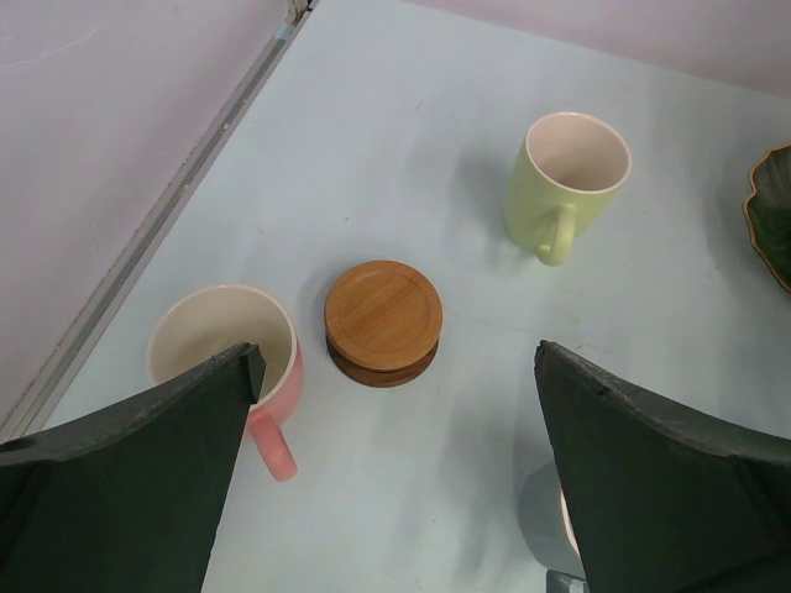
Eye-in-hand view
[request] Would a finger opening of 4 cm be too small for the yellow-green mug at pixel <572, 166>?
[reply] yep
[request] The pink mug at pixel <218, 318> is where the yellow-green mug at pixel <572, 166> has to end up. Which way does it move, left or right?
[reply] left
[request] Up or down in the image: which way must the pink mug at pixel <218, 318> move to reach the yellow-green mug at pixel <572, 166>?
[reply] up
